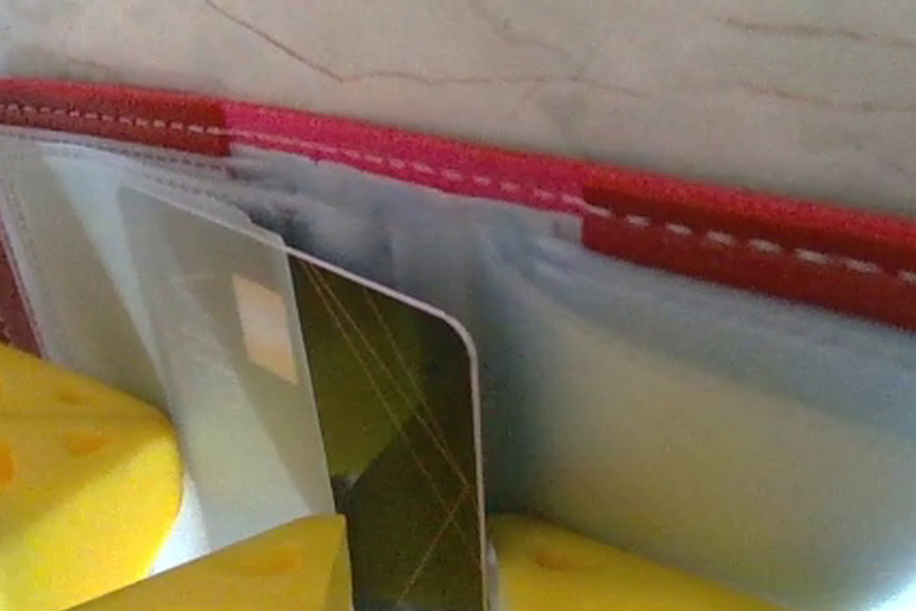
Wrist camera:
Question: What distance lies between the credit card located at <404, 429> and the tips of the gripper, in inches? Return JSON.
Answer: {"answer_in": 0.8}

